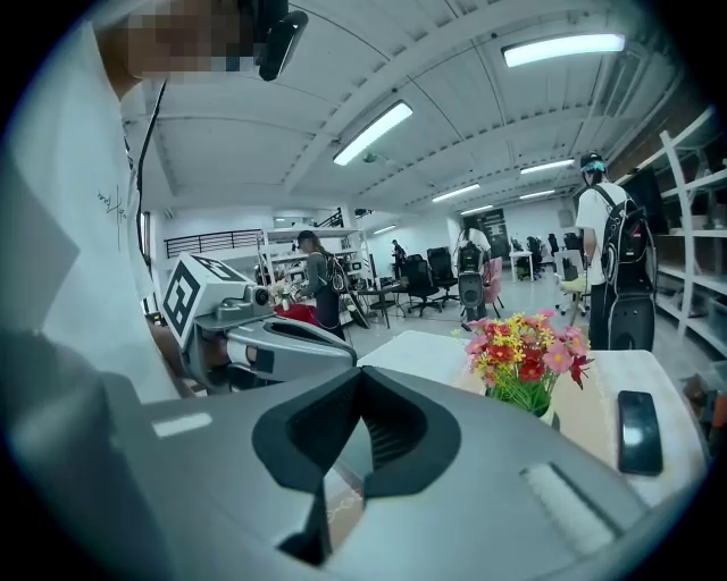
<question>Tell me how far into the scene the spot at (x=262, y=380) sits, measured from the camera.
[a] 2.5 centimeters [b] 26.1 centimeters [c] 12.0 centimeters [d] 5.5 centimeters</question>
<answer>[c] 12.0 centimeters</answer>
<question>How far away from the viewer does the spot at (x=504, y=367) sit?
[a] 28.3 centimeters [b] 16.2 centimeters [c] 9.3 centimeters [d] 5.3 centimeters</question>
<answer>[b] 16.2 centimeters</answer>
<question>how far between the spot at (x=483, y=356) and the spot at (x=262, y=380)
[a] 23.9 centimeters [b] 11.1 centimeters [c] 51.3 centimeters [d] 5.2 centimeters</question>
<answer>[a] 23.9 centimeters</answer>
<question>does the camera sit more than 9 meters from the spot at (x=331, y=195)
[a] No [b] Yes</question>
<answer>[a] No</answer>
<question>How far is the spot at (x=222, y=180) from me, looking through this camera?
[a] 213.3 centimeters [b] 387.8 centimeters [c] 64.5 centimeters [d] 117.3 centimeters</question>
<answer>[a] 213.3 centimeters</answer>
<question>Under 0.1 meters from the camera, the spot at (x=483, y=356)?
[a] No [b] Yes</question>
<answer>[a] No</answer>
